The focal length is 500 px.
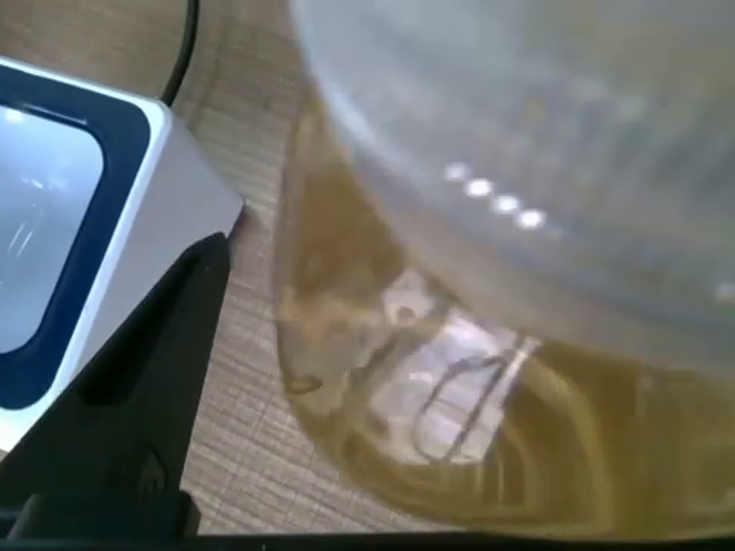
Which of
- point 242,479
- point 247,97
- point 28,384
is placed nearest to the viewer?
point 28,384

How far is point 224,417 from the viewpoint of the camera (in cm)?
18.5

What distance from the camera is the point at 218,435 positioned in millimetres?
183

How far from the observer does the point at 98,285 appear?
0.133 meters

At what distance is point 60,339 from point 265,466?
3.24 inches

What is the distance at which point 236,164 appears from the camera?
0.208m

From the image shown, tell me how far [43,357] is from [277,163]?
11.0cm

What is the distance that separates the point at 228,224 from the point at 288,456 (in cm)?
8.7

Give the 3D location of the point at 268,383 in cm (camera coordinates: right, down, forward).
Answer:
(-3.6, 4.0, 18.6)

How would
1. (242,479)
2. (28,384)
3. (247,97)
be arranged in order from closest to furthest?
(28,384) → (242,479) → (247,97)

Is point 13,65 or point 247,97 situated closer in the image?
point 13,65

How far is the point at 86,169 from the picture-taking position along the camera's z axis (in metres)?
0.146

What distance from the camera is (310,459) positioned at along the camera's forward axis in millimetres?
179

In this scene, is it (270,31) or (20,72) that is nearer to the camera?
(20,72)

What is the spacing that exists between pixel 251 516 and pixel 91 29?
23.1 centimetres

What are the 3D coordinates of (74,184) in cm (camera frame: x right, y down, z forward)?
(-8.5, -2.7, 14.6)

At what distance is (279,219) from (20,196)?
0.083 metres

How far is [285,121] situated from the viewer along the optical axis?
0.212 m

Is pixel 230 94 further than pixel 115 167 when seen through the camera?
Yes

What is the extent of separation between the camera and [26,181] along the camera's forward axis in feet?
0.487

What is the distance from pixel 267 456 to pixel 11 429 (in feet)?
0.260

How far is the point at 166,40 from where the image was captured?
235 mm

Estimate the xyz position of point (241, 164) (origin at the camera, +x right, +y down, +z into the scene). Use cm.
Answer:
(-5.2, -4.6, 20.8)
